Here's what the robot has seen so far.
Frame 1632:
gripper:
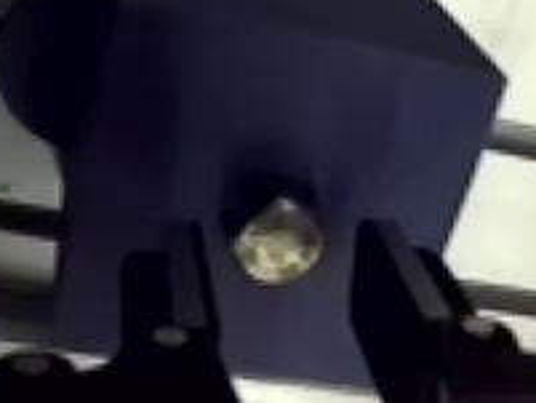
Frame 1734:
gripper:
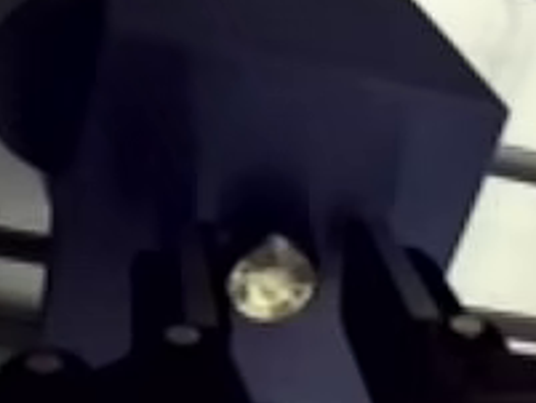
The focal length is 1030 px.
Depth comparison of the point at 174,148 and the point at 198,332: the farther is the point at 174,148.
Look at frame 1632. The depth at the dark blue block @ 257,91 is 0.185 metres.
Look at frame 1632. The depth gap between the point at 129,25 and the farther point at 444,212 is 0.027 metres.
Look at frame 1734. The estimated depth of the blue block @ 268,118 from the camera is 0.177 metres.
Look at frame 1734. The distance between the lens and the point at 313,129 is 0.180 metres.
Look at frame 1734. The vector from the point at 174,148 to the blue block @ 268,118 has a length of 0.017 metres.
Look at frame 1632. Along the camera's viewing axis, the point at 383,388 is 0.163 metres out.
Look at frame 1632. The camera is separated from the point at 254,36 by 0.180 metres.
